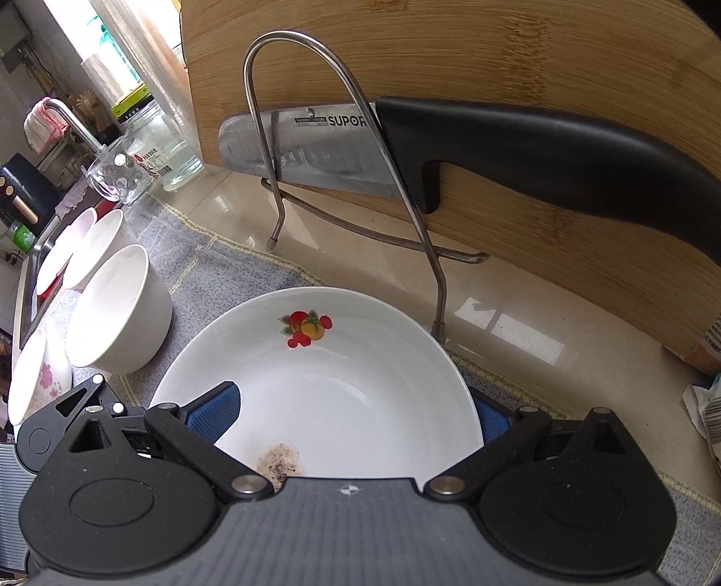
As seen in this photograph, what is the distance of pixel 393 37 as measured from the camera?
3.82 inches

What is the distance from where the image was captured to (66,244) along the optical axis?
53.7cm

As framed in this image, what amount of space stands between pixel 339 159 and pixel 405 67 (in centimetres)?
5.4

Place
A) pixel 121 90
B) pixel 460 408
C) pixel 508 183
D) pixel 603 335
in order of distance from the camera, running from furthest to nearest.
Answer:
pixel 121 90, pixel 603 335, pixel 460 408, pixel 508 183

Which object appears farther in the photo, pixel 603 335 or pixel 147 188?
pixel 147 188

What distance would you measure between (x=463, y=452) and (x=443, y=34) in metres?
0.15

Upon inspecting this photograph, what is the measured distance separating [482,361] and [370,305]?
0.06 metres

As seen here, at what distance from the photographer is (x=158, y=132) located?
0.32 m

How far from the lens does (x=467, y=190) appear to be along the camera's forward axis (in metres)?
0.12

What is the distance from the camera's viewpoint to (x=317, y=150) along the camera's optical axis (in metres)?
0.15

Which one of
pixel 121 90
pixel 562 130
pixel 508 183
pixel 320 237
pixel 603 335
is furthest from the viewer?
pixel 121 90

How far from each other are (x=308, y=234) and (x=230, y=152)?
0.09 m

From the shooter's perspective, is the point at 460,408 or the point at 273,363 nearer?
the point at 460,408

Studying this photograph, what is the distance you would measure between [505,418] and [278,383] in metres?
0.12

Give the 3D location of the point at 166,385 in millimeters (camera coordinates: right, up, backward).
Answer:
(-108, -46, -173)

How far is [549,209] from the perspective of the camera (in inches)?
3.82

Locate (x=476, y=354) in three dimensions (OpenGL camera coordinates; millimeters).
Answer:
(64, -24, -159)

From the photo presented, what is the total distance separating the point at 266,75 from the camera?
14.9 centimetres

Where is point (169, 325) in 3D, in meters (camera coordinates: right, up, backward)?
(-0.139, -0.013, -0.233)

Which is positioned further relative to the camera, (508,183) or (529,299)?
(529,299)

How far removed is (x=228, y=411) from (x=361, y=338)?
0.07 m

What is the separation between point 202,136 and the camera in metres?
0.24

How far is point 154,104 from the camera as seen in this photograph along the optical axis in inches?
11.98
